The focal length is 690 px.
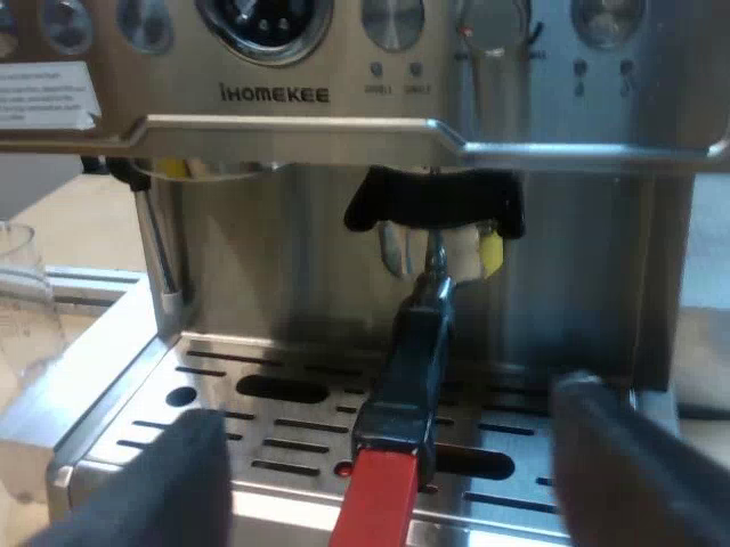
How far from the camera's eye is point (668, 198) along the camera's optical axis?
1.114ft

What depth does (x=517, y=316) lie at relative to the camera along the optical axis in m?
0.391

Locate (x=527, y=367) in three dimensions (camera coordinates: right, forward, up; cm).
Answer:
(8.9, 40.6, -4.8)

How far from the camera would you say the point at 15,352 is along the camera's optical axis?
19.44 inches

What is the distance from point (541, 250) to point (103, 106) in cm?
22.2

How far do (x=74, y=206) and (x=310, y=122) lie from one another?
2.093 feet

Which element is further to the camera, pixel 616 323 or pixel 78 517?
pixel 616 323

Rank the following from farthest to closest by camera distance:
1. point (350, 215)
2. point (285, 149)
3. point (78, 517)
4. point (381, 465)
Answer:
point (350, 215) → point (285, 149) → point (381, 465) → point (78, 517)

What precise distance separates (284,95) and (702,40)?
0.128 meters

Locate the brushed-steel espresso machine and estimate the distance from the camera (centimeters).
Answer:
(536,285), 37.8 centimeters

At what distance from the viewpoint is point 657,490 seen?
3.22 inches

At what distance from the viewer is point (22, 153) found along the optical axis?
0.277 meters

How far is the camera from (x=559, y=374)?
1.314ft

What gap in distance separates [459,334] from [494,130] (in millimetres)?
200

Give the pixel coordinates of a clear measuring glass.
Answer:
(23, 296)

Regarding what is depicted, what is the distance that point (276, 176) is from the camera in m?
0.387

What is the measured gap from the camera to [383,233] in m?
0.305

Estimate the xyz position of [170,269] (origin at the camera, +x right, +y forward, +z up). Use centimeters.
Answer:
(-12.7, 43.4, 1.0)

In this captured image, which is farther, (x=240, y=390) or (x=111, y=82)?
(x=240, y=390)
